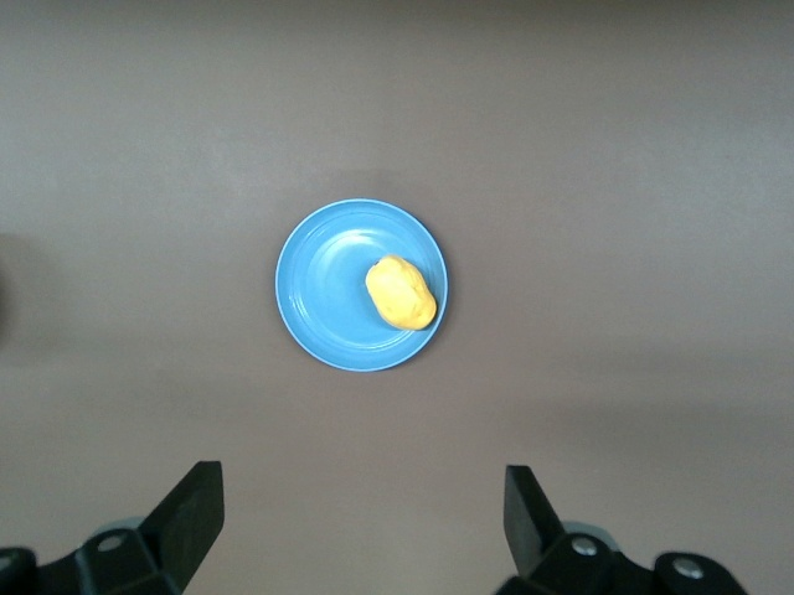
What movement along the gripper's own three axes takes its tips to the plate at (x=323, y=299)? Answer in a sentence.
The three-part move needed to put the fingertips on the plate at (x=323, y=299) is 0.077m to the left, 0.012m up and 0.412m forward.
